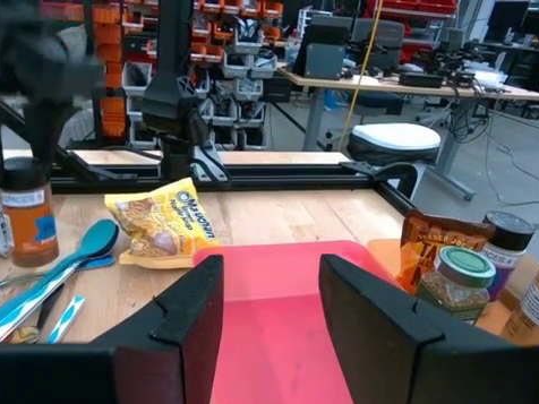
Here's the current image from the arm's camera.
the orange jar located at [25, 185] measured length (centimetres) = 10
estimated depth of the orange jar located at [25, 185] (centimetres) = 32
